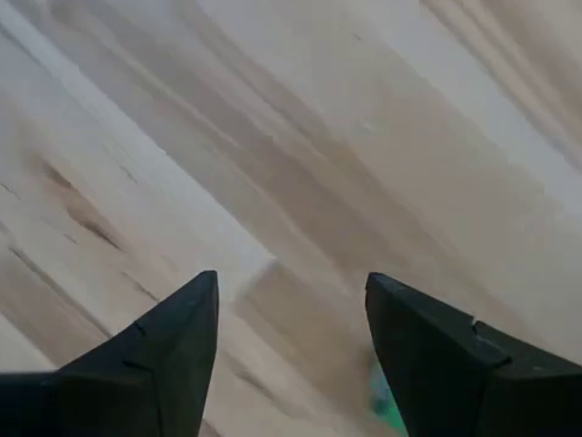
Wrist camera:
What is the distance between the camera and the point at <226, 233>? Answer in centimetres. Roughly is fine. about 17 centimetres
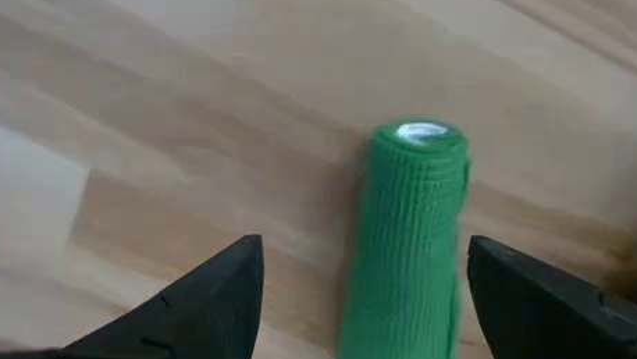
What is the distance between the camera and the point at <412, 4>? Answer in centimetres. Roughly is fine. about 13 centimetres
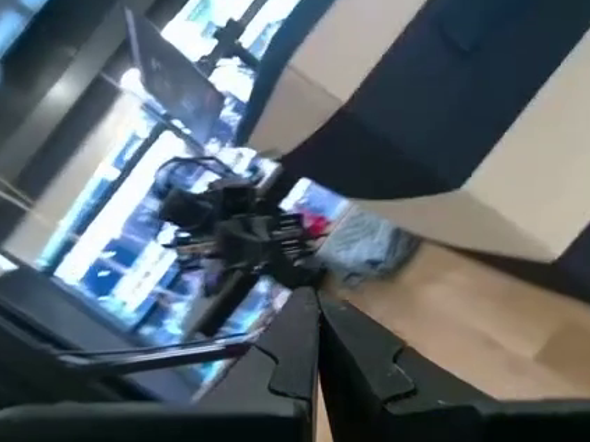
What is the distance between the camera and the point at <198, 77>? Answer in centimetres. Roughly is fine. about 115 centimetres
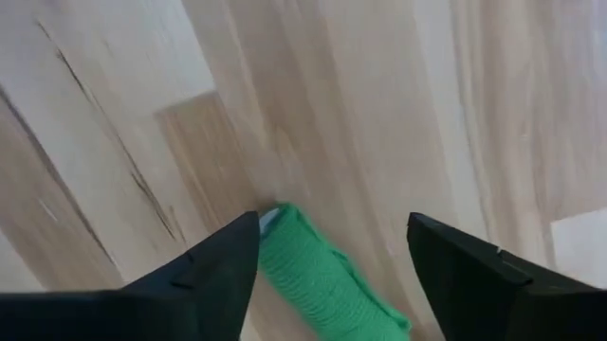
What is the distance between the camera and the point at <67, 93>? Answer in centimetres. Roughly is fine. about 14 centimetres
